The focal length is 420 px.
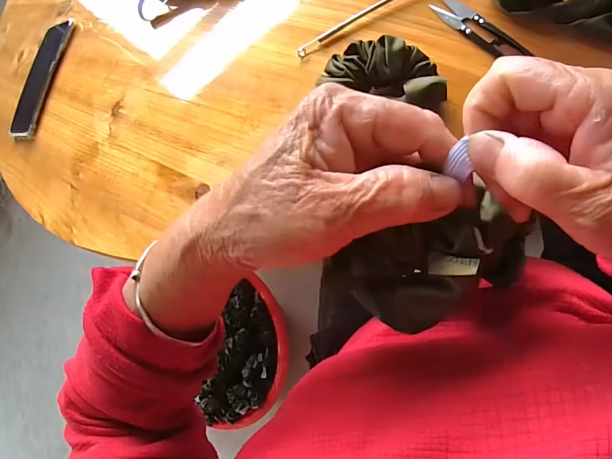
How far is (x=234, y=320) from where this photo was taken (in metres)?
0.943

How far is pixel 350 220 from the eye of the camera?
14.7 cm

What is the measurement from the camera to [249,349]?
3.021 ft

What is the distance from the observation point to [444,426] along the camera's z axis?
16.5cm

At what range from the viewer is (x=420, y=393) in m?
0.190

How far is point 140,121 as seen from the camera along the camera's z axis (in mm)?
386

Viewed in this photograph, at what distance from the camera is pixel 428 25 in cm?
29.2

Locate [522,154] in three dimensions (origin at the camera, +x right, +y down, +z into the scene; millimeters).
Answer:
(72, -27, 125)

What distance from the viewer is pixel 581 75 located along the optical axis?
11.2 cm

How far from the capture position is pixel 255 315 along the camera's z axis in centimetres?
94.1
